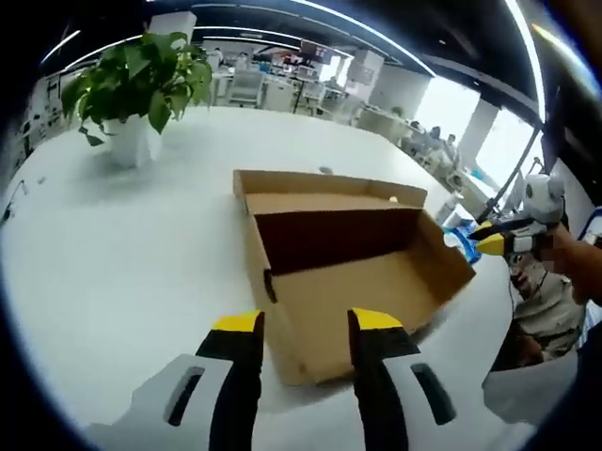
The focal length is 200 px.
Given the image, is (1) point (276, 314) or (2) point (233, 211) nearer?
(1) point (276, 314)

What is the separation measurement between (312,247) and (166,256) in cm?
19.7

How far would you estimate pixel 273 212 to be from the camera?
19.6 cm

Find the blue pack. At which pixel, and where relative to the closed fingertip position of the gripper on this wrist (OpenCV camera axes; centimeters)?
(460, 240), offset (39.6, -0.9, 27.8)

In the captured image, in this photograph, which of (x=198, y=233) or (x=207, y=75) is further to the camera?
(x=207, y=75)

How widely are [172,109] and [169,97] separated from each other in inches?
1.04

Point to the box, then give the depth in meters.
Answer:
(353, 272), 0.279 meters

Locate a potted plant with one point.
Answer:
(141, 80)

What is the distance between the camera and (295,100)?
122.33 inches

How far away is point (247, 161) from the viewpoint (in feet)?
1.418

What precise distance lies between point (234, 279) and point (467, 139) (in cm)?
534.7

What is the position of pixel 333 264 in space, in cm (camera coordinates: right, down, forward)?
(3.7, 5.8, 28.1)

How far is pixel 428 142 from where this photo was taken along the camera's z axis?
3523 millimetres

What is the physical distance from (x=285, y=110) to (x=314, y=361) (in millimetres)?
3226

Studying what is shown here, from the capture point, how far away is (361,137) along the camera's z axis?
3.029 feet

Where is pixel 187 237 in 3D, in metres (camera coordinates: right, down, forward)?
(-0.169, 0.019, 0.243)

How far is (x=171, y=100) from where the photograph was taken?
0.243m

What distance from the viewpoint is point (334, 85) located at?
4.196 metres

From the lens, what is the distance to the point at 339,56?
436.6 centimetres

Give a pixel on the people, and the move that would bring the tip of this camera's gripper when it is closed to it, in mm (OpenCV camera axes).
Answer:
[427,141], offset (2639, -1875, 3415)

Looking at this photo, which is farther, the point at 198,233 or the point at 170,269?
the point at 198,233
